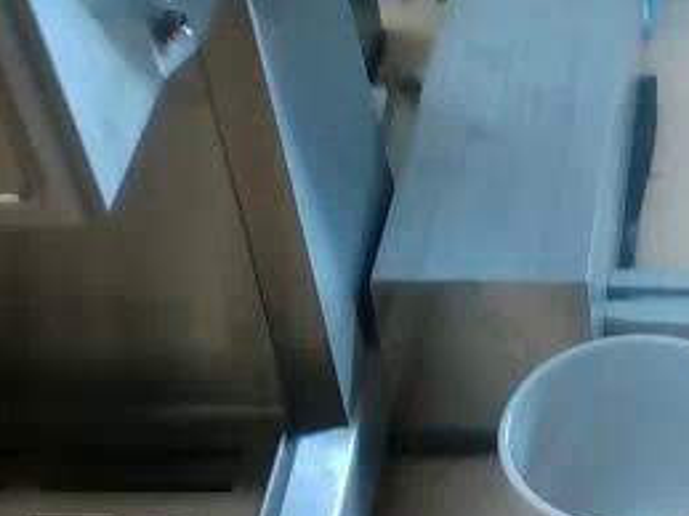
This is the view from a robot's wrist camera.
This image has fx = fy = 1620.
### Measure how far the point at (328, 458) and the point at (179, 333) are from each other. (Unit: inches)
About 2.5 inches

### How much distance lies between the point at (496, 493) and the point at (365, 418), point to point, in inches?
About 2.5 inches

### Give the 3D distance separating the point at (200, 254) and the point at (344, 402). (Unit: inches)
About 2.8 inches

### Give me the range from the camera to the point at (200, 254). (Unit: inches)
About 20.5 inches

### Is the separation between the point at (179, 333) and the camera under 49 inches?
Yes

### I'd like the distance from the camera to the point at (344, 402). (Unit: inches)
About 21.5 inches

